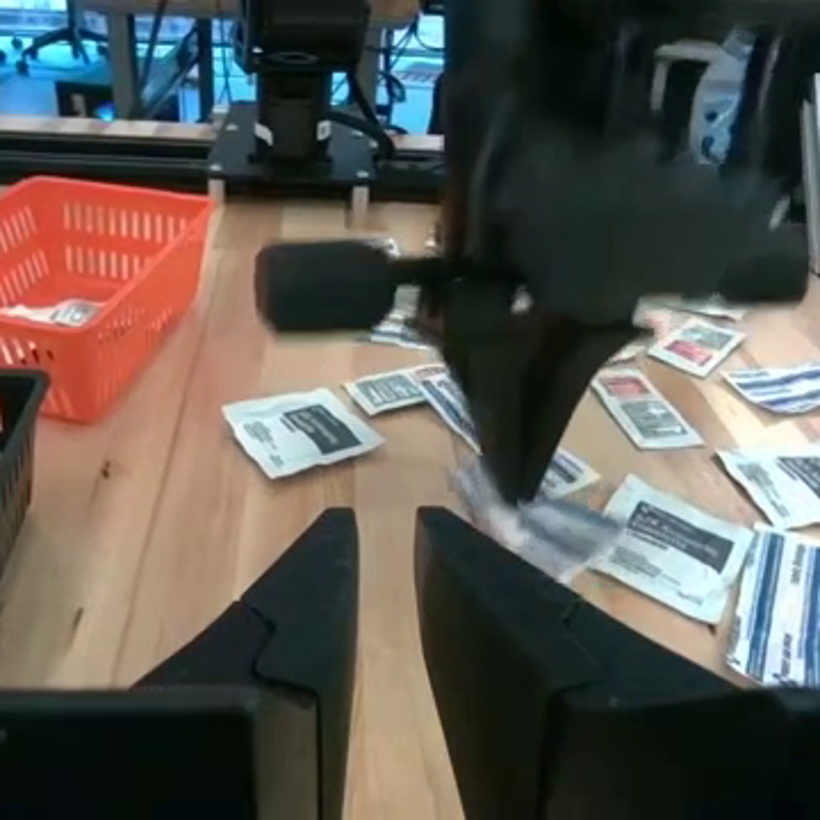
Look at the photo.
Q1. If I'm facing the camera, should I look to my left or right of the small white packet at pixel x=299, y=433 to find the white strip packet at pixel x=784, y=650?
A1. left

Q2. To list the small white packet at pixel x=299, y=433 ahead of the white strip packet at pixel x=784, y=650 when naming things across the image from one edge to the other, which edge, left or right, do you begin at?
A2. left

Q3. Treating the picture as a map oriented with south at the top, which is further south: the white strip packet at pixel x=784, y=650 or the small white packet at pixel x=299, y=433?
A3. the small white packet

